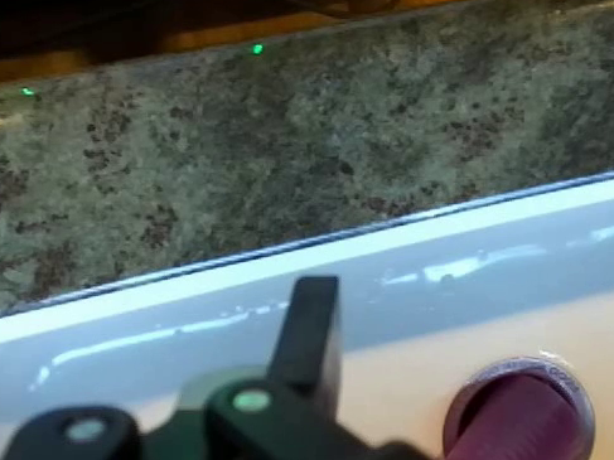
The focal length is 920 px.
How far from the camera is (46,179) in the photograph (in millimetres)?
393

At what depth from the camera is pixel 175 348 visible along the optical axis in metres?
0.599

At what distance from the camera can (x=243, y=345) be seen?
60.3 cm

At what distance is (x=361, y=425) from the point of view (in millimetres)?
652

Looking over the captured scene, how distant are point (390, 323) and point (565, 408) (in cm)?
14.2

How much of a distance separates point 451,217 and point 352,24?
0.095 meters

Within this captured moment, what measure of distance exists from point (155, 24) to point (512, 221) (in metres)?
0.909

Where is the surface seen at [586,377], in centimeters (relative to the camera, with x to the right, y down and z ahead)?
(20.3, 10.7, 65.3)

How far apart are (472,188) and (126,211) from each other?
148mm

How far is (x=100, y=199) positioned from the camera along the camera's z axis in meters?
0.395

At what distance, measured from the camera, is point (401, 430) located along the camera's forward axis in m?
0.654

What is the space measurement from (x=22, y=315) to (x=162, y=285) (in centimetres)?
6.1

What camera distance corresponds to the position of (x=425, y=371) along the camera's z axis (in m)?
0.649

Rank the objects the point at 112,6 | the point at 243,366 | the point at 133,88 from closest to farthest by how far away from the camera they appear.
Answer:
1. the point at 133,88
2. the point at 243,366
3. the point at 112,6

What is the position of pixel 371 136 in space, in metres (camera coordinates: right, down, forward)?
(0.028, -0.040, 0.397)

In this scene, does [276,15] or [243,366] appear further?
[276,15]

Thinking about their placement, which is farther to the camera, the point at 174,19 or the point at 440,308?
the point at 174,19

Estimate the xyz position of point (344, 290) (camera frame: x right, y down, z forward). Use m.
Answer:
(0.027, 0.041, 0.635)

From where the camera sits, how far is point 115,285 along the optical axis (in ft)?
1.315

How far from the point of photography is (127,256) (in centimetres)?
39.9

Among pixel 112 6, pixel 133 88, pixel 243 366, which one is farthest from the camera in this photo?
pixel 112 6

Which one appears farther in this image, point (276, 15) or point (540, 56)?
point (276, 15)

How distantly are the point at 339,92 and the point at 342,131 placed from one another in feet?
0.055
